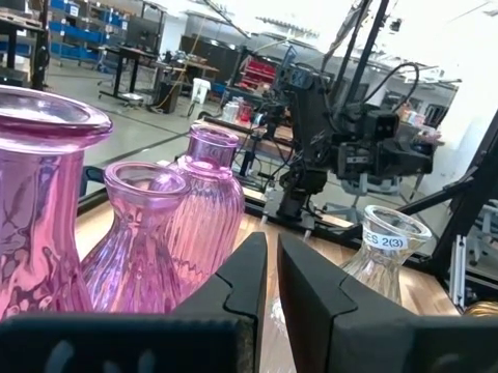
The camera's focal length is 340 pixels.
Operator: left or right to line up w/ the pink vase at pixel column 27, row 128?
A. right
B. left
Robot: B. left
